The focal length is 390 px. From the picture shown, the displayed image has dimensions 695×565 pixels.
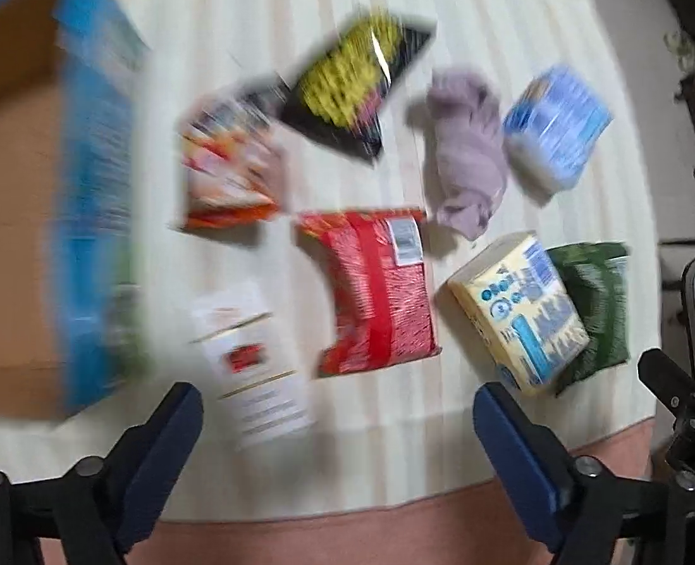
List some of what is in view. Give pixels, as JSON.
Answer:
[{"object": "red packet", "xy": [376, 294]}]

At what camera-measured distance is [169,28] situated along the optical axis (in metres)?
0.207

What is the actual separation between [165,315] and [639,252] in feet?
1.130

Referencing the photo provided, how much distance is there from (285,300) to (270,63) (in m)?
0.151

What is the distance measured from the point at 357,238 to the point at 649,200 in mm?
255

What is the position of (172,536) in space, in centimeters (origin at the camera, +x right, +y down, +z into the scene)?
(-12.0, 17.7, 20.7)

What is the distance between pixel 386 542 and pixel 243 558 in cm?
10.0

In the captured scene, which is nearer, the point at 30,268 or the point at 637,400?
the point at 30,268

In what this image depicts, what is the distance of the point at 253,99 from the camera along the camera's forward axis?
0.214m

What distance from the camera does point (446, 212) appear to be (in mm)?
217

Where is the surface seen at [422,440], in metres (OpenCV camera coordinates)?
(0.048, 0.099, 0.225)

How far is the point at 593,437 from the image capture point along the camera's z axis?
0.241m

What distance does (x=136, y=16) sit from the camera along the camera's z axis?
204 millimetres

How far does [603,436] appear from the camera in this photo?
0.243m

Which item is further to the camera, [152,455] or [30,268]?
[30,268]

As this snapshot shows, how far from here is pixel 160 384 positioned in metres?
0.208

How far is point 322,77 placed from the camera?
211 mm
